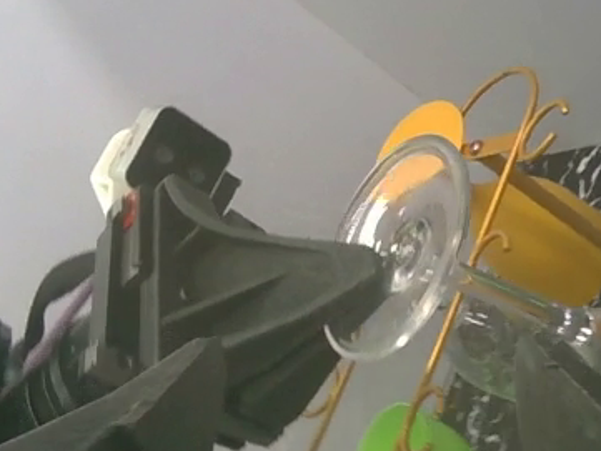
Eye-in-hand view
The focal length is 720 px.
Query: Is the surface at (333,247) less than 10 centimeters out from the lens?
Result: no
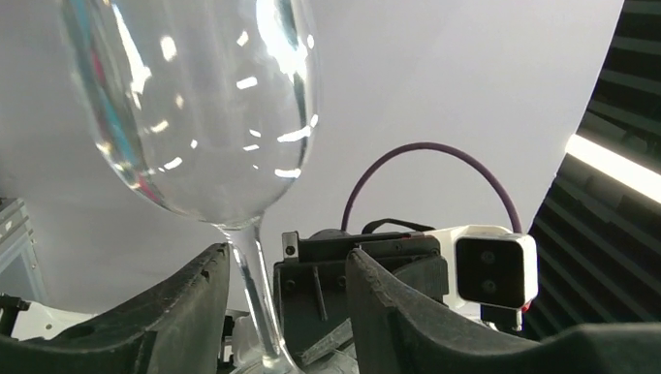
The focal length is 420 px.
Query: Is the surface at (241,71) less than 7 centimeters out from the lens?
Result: no
